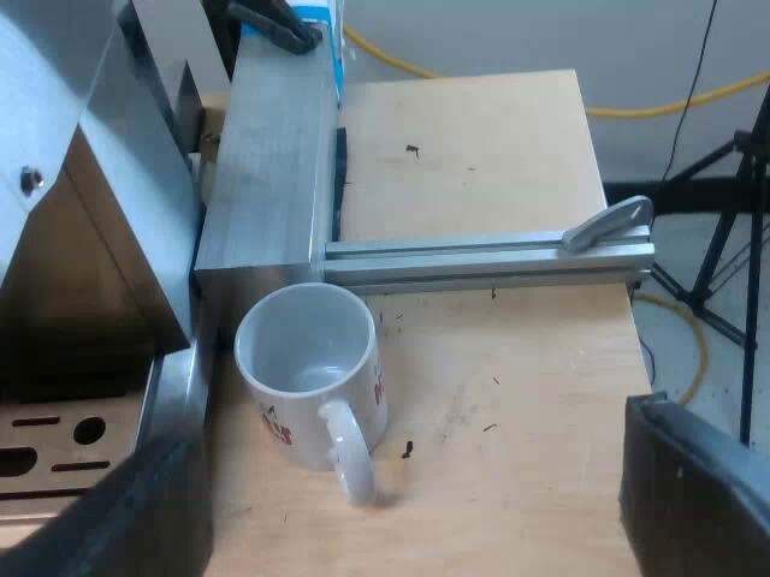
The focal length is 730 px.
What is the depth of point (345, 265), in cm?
54.0
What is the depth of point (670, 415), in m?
0.099
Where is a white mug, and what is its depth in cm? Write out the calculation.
Pixel: (311, 379)
Endpoints: (295, 284), (325, 469)
Apparent span = √((325 - 295)² + (469 - 284)²) = 187 px
Physical span ≈ 11.9 cm
Distance from the camera = focal length · physical span / apparent span = 730 · 11.9 / 187 = 46.5 cm
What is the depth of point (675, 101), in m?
1.154
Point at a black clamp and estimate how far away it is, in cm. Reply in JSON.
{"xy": [278, 23], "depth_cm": 63.9}
